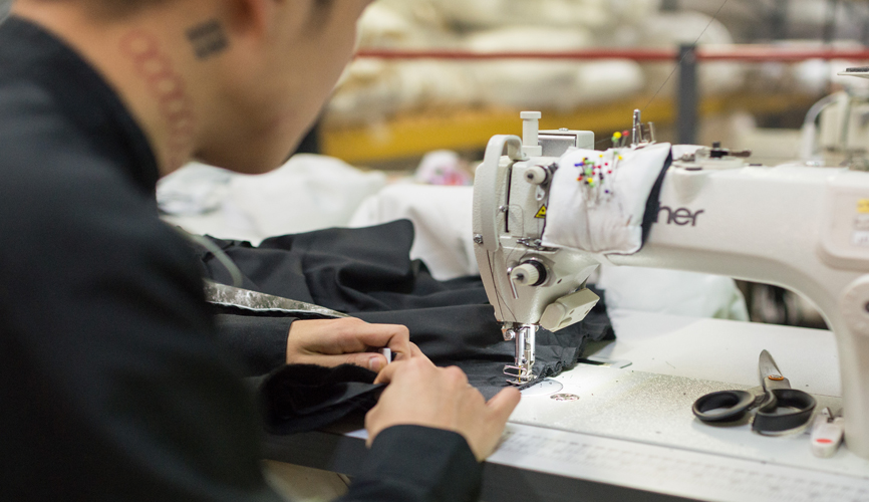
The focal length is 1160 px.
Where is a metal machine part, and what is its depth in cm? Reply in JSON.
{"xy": [522, 352], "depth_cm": 108.1}
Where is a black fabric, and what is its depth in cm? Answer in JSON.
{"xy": [397, 295], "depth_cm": 124.8}
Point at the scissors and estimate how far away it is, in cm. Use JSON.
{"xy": [763, 399], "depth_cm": 101.2}
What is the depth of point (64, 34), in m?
0.715
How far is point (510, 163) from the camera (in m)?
1.047
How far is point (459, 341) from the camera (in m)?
1.107
